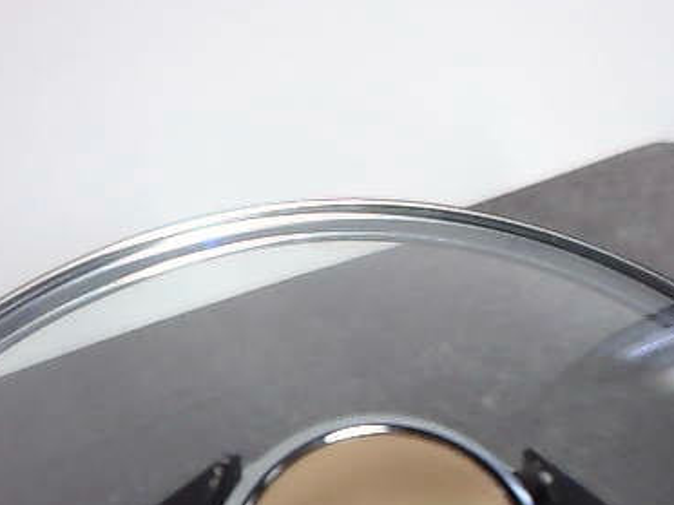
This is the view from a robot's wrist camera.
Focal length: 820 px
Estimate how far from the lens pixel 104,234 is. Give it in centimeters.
77.9 cm

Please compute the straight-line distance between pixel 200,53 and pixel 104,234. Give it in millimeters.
188 mm

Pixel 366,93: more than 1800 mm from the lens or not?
no

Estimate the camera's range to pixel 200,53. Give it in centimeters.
74.0 cm

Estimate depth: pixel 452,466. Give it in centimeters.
10.4 cm

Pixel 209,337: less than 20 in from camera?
no

